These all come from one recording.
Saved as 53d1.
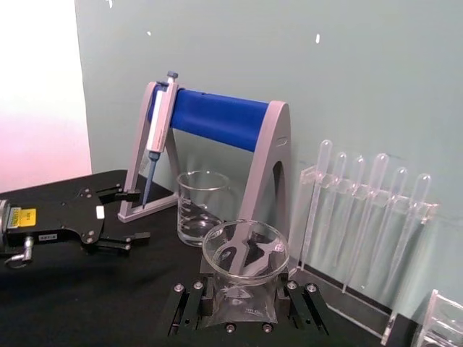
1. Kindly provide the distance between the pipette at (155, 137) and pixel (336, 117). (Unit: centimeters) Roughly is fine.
29cm
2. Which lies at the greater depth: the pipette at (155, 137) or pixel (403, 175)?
The pipette at (155, 137)
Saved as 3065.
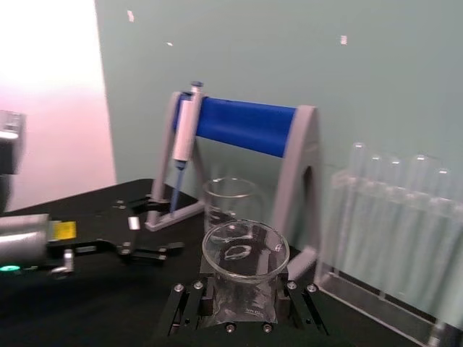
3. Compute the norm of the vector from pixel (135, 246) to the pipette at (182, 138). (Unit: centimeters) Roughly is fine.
22cm
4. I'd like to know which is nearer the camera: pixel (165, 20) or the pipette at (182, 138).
The pipette at (182, 138)
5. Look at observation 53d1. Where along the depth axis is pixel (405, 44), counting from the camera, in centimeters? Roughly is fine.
33cm
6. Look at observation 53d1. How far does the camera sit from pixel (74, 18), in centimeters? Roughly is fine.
87cm
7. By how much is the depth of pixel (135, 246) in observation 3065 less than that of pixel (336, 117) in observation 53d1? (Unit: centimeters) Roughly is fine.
7cm
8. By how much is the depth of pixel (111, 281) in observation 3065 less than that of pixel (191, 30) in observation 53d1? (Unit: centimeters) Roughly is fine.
13cm
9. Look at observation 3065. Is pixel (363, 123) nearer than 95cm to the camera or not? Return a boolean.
True
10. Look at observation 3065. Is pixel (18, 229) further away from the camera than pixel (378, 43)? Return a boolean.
False
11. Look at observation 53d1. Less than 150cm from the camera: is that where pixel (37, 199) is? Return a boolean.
True
